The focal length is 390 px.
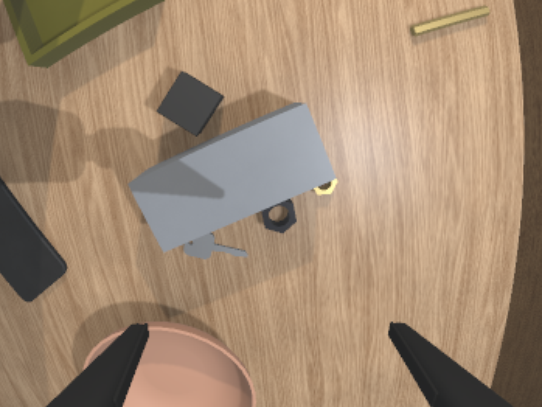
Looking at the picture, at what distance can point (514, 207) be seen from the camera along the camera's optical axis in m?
0.33

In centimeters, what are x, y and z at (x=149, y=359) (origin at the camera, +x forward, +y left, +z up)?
(34.3, 11.6, -15.1)

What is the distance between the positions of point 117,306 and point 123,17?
0.818ft

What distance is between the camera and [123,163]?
0.976ft

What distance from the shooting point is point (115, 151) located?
294 mm

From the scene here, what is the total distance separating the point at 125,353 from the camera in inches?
3.89

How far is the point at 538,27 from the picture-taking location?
1125 millimetres

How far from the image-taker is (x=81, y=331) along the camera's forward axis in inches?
13.19

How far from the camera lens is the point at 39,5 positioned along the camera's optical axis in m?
0.25

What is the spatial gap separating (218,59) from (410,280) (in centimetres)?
25.6

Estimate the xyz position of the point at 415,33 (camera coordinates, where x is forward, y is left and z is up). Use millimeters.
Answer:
(279, -117, 137)

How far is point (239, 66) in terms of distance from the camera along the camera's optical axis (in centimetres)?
28.5
